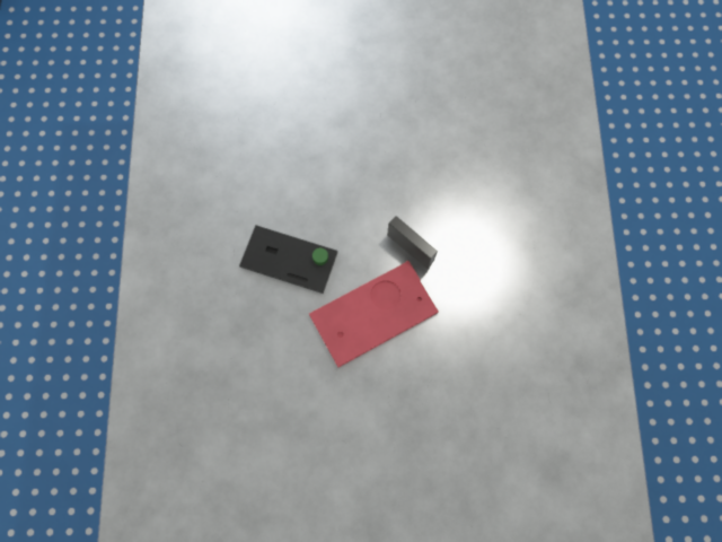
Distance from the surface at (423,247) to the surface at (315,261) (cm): 16 centimetres
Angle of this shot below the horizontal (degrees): 72 deg
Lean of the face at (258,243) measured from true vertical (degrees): 90 deg
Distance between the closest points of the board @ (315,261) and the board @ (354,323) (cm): 2 centimetres
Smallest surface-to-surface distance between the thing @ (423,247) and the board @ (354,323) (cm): 1 centimetre
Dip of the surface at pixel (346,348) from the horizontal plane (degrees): 0 deg
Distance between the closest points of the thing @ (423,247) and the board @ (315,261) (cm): 8 centimetres
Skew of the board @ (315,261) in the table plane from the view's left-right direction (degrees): 18 deg
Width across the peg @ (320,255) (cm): 2 centimetres
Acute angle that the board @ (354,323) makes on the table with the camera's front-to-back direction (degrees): 60 deg
